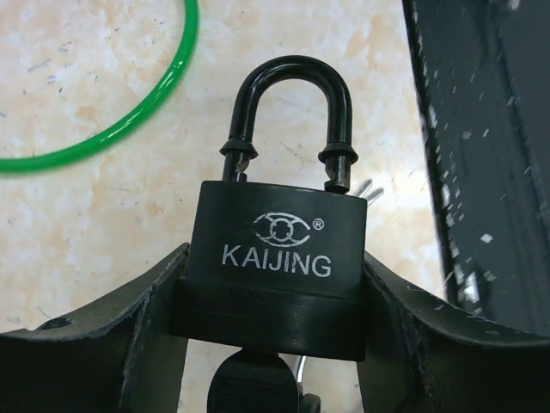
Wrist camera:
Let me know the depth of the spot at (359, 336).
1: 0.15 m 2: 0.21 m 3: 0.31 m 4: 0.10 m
4
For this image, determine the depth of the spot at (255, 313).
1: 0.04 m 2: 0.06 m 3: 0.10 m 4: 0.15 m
3
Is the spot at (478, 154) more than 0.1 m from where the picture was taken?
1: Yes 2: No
1
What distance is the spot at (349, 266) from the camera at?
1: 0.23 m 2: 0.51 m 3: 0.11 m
3
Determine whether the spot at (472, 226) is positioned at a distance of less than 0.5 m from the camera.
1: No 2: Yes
2
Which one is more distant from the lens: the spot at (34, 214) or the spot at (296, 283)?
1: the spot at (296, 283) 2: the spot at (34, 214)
2
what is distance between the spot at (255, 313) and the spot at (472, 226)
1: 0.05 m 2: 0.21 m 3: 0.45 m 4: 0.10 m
2
